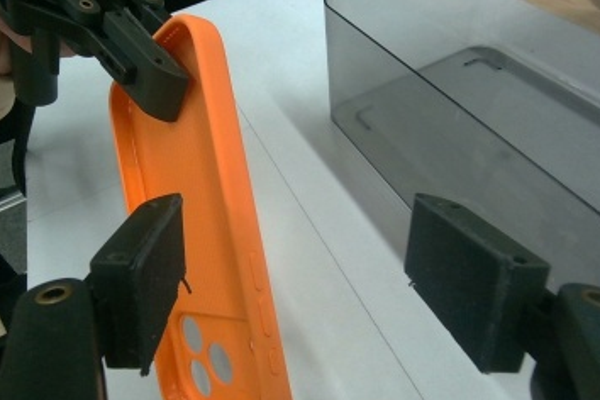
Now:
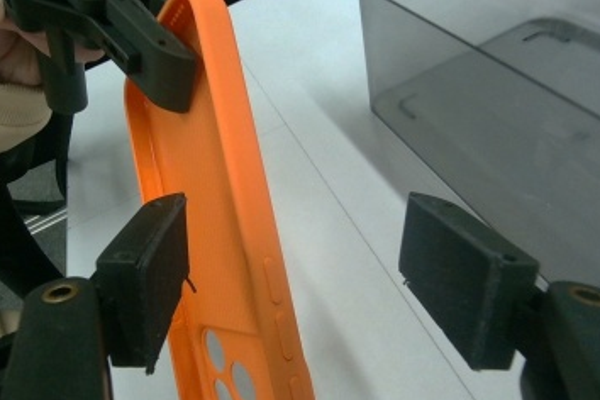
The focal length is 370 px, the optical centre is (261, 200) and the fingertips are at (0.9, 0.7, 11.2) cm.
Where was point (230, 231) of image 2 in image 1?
[215, 228]
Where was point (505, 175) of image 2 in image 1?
[444, 185]
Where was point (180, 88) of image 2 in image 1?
[171, 101]
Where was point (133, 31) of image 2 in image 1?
[130, 47]
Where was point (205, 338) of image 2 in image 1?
[183, 323]
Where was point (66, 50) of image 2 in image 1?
[52, 50]
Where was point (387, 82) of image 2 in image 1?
[346, 93]
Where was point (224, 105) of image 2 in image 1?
[218, 121]
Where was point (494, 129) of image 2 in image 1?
[435, 146]
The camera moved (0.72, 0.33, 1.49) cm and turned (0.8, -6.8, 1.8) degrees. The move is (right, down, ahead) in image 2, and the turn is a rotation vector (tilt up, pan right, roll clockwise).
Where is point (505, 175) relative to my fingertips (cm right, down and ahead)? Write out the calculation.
Same point in image 1: (444, 185)
Lens distortion: small
With the camera's turn undone = (444, 185) rotated by (-0.8, 6.8, -1.8) degrees = (502, 182)
Parallax in y = 182 - 175 = 7 px, too small to triangulate
Depth ≈ 17.2 cm
Right of the camera ≈ 11.5 cm
Down from the camera ≈ -1.2 cm
From the fingertips = (right, down, depth) - fingertips = (11.5, -1.2, 17.2) - (0.9, 0.7, 11.2) = (10.6, -1.9, 6.0) cm
Is that point where the fingertips would close? no
